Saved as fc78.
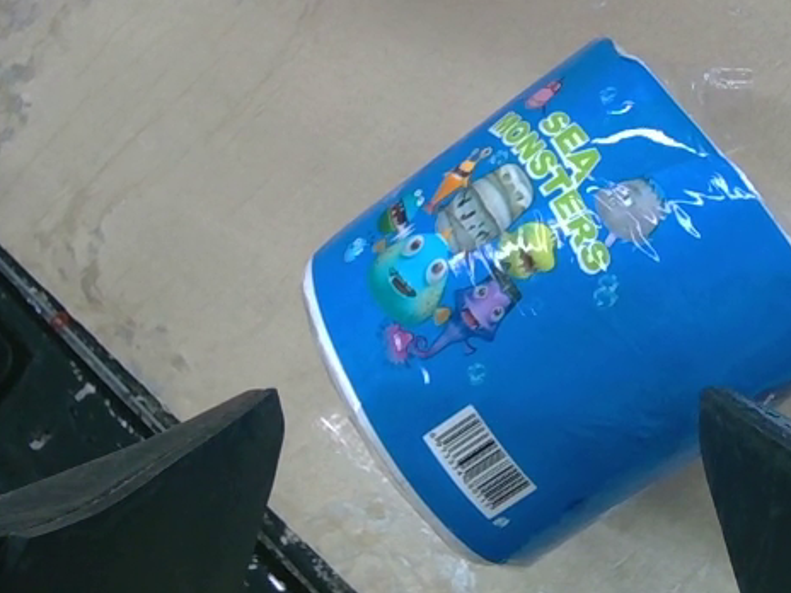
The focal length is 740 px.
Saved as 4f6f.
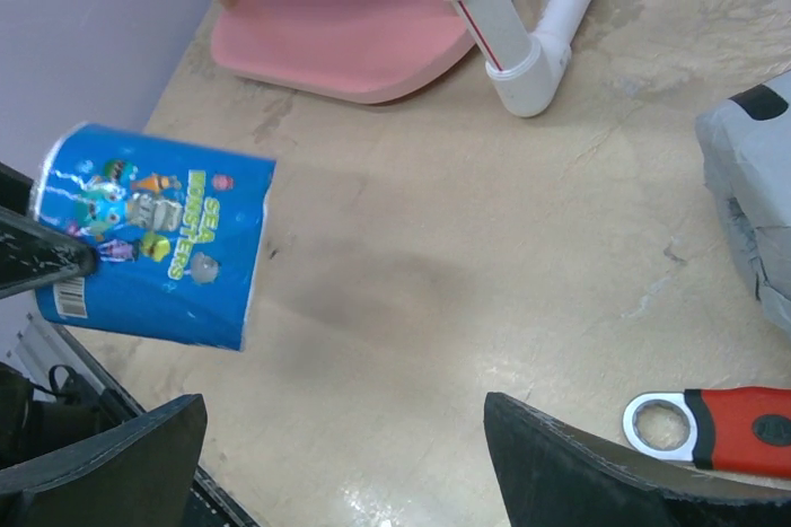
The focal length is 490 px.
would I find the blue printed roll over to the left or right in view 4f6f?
left
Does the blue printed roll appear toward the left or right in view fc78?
right
